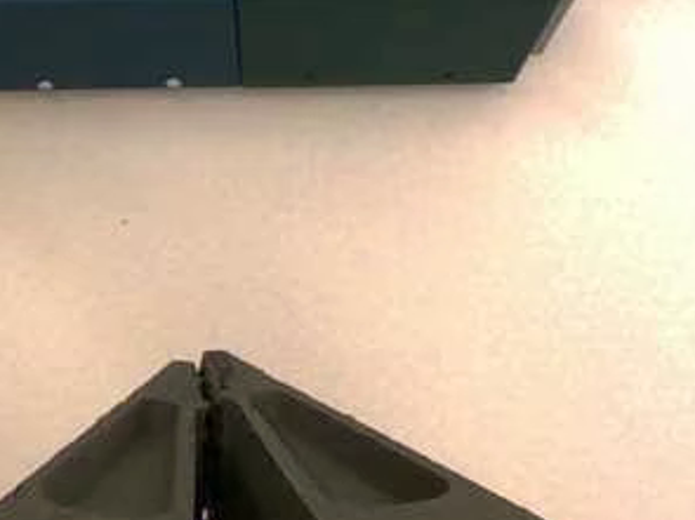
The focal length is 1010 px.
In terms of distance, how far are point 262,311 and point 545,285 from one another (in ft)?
0.315

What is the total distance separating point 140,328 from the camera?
352 millimetres

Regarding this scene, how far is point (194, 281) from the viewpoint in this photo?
0.357 metres

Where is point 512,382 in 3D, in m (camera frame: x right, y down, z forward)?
(0.052, 0.040, 0.353)

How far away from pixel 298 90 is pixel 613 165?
113 mm

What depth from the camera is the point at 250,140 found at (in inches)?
14.53

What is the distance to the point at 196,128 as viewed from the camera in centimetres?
37.0

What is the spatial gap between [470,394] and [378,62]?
4.58 inches

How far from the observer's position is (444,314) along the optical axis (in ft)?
1.173

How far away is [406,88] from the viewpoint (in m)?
0.376

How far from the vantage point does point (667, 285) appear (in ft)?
1.191

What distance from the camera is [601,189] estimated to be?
1.212 feet

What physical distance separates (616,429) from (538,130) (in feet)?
0.345

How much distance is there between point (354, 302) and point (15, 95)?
0.497 feet

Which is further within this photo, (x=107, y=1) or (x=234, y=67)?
(x=234, y=67)

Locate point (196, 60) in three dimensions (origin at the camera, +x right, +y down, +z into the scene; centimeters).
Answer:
(-5.2, -6.9, 34.0)

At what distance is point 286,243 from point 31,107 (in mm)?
112

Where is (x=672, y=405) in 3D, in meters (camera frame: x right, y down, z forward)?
(0.102, 0.047, 0.354)

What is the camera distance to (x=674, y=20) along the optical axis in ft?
1.263

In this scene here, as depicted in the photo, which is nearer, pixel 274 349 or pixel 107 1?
pixel 107 1
